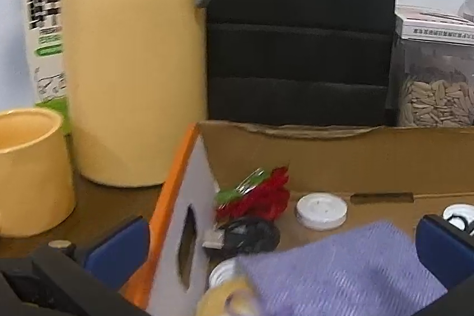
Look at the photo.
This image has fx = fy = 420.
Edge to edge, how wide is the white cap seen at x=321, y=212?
Maybe 41 mm.
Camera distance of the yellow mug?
The camera is 259 mm from the yellow mug.
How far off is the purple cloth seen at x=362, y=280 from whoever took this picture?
It's roughly 178 mm from the lens.
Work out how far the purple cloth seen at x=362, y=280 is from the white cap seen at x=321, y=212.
About 148 mm apart.
